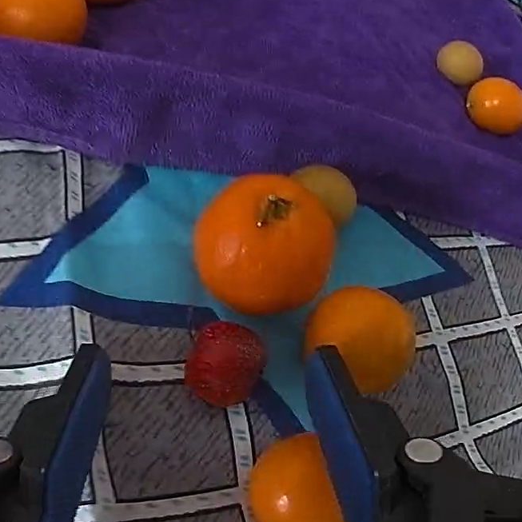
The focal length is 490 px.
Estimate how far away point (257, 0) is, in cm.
23.4
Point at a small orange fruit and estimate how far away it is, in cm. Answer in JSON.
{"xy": [40, 6], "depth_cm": 15.5}
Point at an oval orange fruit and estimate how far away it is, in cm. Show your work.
Position in the image: (262, 237)
Edges: (193, 244), (334, 244)
Size in the image = 334 - 193 = 141 px
Actual size ≈ 4.0 cm
Distance from the camera = focal length × actual size / size in the image = 490 × 4.0 / 141 = 13.9 cm
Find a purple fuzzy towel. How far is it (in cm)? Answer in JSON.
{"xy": [284, 35], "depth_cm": 22.3}
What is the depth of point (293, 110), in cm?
15.4
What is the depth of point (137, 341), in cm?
13.8
